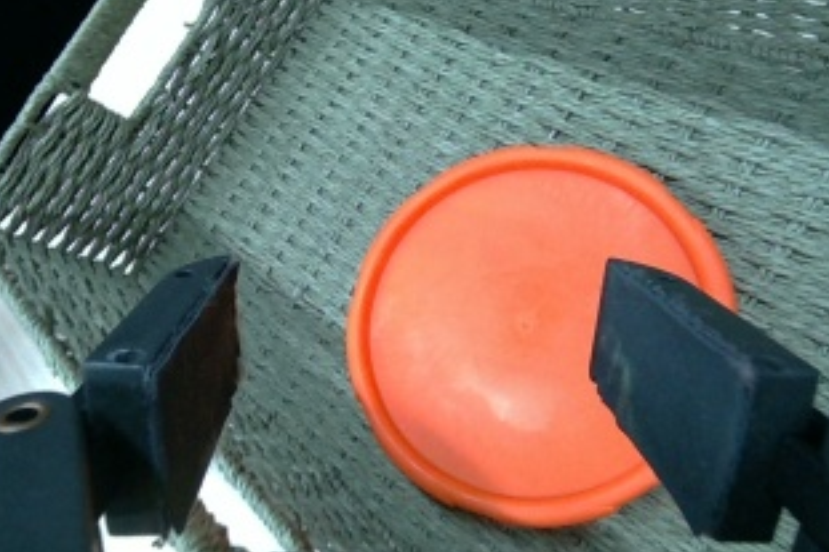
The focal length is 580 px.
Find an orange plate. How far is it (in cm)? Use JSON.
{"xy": [475, 302], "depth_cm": 24.2}
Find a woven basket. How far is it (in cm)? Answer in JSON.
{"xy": [710, 54], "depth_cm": 24.1}
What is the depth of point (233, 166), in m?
0.36
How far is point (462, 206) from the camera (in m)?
0.26
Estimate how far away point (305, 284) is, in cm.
30.6
